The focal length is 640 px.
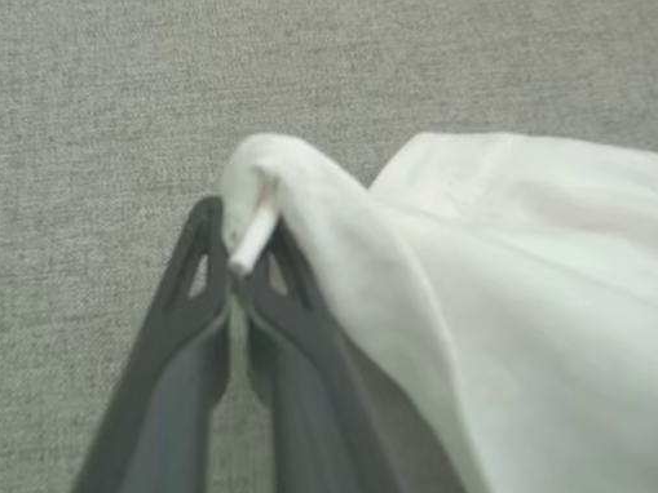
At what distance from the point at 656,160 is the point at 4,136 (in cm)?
15.1

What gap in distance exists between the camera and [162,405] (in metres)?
0.067

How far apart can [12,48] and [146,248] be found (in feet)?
0.244

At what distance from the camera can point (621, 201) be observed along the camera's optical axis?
0.140m

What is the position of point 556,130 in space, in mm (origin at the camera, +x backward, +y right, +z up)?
(-165, 56, 29)

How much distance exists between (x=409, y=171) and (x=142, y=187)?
60mm

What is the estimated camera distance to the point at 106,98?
15.2 cm

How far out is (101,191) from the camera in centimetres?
14.0

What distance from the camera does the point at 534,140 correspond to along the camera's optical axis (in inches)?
5.90

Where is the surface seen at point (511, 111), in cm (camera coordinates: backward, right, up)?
(-16.6, 4.6, 3.5)

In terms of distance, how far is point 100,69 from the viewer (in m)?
0.156

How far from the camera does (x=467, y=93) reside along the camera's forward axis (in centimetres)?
16.7

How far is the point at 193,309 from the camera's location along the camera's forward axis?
0.079 m

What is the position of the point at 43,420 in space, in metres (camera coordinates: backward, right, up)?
(-0.118, -0.054, -0.034)

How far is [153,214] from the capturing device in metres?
0.139

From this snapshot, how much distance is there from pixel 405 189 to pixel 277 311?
0.211 ft

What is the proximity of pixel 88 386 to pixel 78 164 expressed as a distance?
0.173ft

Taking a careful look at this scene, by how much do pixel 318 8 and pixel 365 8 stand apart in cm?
1.3
